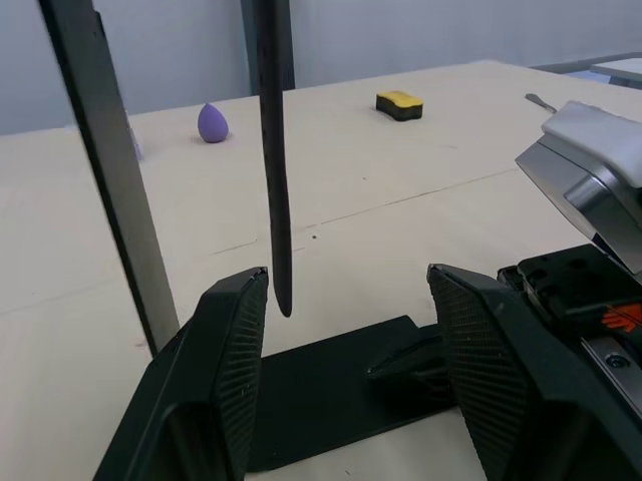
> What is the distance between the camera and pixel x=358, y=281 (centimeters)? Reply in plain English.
Pixel x=358, y=281 lies at roughly 24 cm from the camera.
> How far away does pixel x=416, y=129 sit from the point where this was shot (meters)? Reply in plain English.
Looking through the camera, pixel x=416, y=129 is about 0.46 m away.
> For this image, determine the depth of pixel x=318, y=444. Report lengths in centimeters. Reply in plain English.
In camera coordinates, pixel x=318, y=444 has a depth of 16 cm.
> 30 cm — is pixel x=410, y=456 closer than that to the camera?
Yes.
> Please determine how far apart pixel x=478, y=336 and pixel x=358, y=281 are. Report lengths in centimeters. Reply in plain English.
Pixel x=358, y=281 lies at a distance from pixel x=478, y=336 of about 17 cm.
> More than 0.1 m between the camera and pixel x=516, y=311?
No.
